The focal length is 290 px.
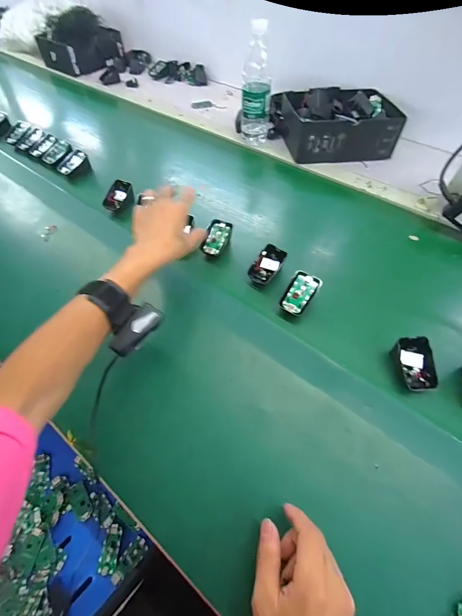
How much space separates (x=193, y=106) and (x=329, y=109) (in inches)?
17.05

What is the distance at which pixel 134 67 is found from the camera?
3.488 feet

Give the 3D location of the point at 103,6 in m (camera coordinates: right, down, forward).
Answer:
(-0.462, -1.094, 1.050)

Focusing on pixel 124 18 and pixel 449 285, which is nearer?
pixel 449 285

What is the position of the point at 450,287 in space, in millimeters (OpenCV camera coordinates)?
(471, -43, 619)

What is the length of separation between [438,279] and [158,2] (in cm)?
131.0

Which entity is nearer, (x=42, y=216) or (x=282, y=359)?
(x=282, y=359)

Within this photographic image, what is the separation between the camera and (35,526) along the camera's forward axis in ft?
1.619

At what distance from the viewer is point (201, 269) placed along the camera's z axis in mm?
538

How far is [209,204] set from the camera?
60.6cm

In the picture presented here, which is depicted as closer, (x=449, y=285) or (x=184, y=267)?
(x=184, y=267)

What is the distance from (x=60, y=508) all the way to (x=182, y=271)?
0.474 m

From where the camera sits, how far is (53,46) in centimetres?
101.2

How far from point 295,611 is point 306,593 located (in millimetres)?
15

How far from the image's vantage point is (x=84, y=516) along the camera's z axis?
50.5 cm

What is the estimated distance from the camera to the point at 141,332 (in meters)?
0.348

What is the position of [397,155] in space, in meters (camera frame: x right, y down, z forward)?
(0.401, -0.367, 0.695)

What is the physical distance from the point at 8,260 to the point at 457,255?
0.897m

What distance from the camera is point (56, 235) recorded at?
1.866ft

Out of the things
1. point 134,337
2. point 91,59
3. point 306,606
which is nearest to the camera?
point 306,606

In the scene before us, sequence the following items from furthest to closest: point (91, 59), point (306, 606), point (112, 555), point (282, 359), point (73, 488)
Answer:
point (91, 59)
point (73, 488)
point (112, 555)
point (282, 359)
point (306, 606)

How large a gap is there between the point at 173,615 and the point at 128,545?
0.400 ft

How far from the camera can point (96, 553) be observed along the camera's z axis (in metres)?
0.477
